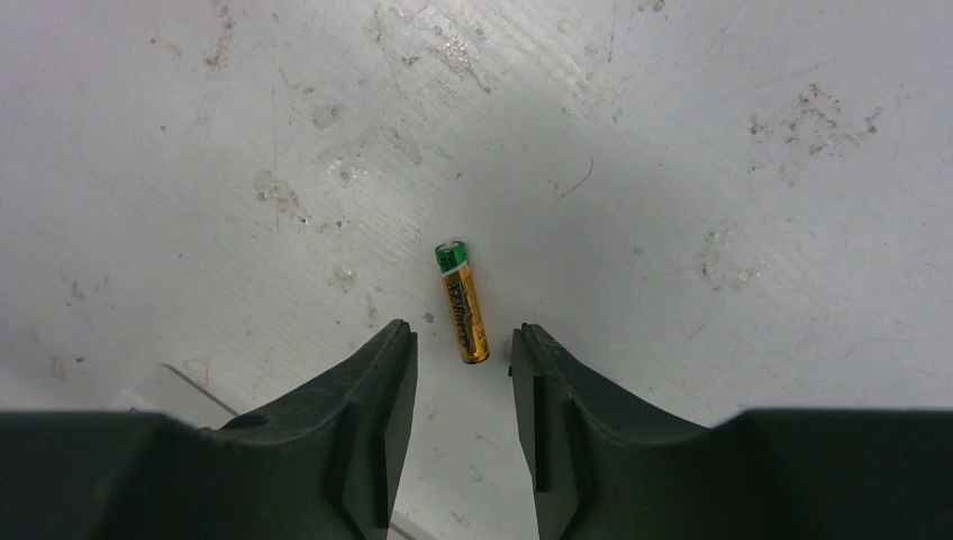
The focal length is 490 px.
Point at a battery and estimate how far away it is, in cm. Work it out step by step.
Location: (462, 302)
Edge pixels: (449, 242), (479, 363)
Apparent size = sqrt((479 - 449)^2 + (363 - 242)^2) = 125 px
Physical size ≈ 4.4 cm
Distance from the camera = focal length * physical size / apparent size = 490 * 4.4 / 125 = 17.2 cm
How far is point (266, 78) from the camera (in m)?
0.155
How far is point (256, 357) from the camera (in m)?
0.186
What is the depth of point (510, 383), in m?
0.182
